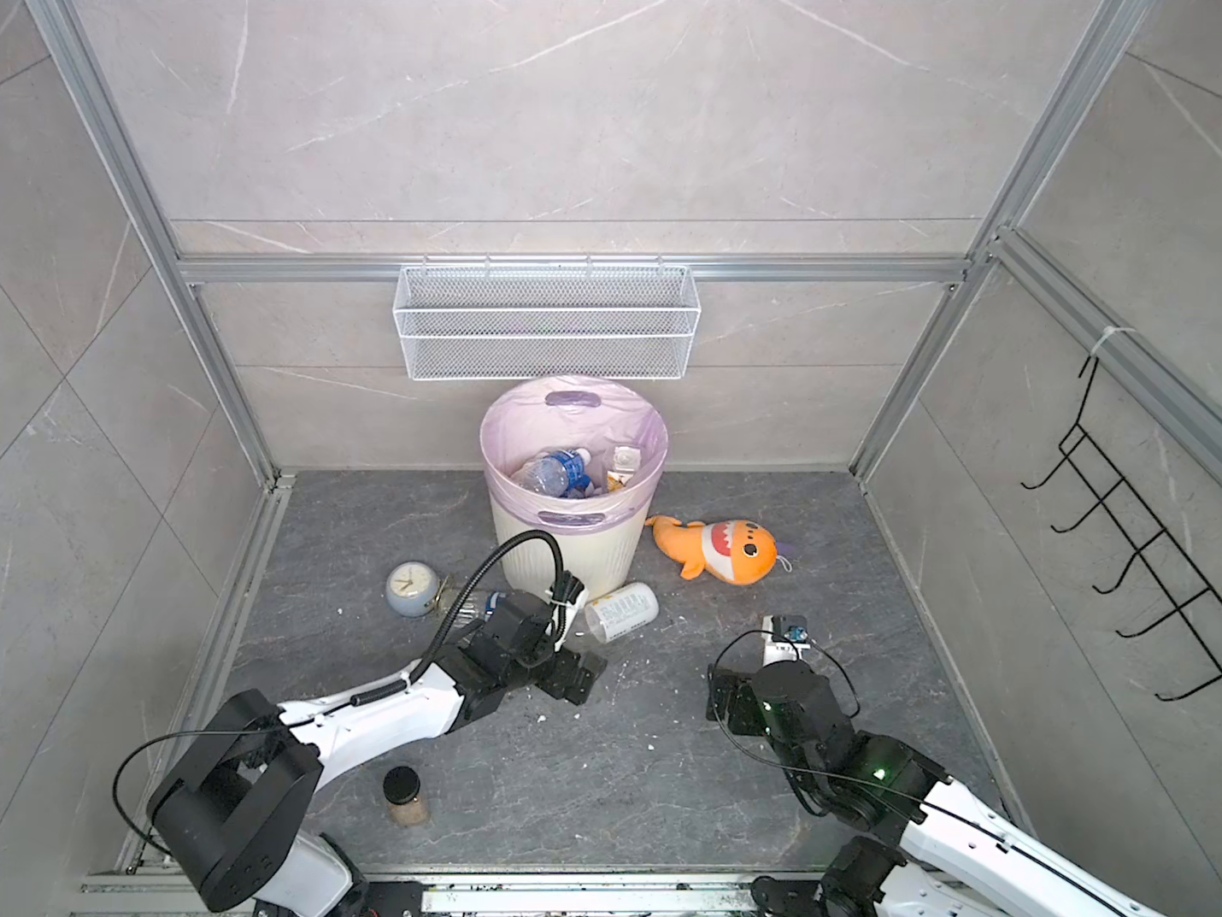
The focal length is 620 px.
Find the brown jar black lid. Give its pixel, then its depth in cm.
(407, 805), 75.1 cm
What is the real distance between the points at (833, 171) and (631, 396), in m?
0.400
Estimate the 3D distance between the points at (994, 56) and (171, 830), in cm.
116.9
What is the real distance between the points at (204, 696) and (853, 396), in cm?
120.8
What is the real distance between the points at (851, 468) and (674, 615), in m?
0.539
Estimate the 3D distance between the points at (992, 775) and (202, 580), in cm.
127.4
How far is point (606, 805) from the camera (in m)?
0.837
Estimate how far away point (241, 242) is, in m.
0.908
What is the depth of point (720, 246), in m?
0.920
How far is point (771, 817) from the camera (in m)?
0.829
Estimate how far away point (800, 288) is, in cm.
97.2
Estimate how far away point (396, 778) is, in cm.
75.8
